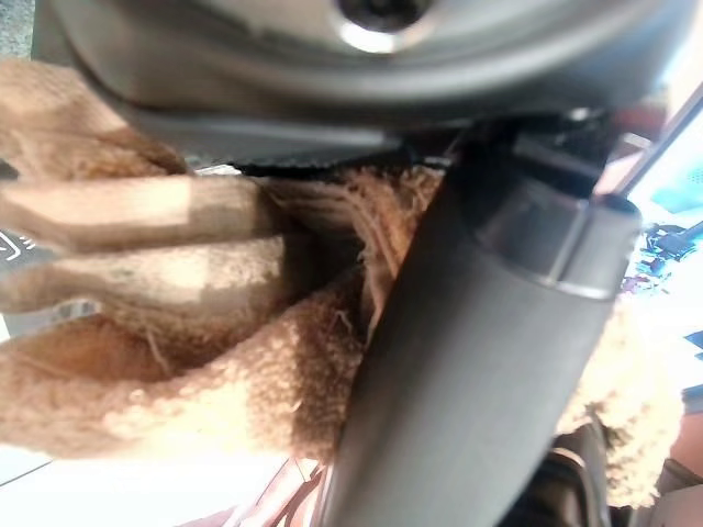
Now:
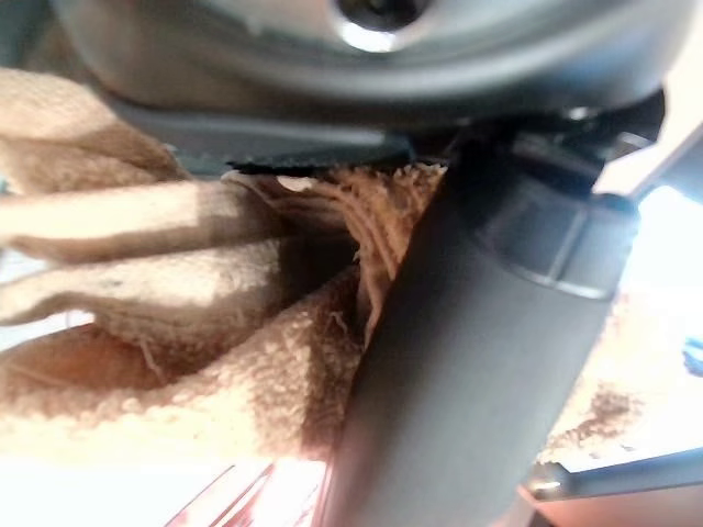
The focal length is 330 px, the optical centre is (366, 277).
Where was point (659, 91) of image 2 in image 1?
on the gripper
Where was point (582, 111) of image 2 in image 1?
on the gripper
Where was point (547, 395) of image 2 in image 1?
on the gripper
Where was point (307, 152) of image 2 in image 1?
on the gripper
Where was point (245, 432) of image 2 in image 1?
moved
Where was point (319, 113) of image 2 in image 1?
on the gripper
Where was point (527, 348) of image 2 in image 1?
moved
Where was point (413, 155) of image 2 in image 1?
on the gripper
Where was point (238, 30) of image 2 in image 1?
on the gripper
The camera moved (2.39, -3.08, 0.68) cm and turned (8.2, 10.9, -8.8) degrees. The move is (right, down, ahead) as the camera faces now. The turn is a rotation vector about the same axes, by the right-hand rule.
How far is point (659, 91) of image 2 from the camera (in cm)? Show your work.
Match in image 1: it moves with the camera, so can't triangulate
Depth ≈ 5.2 cm
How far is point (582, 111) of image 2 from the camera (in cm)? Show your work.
Match in image 1: it moves with the camera, so can't triangulate
Depth ≈ 5.0 cm
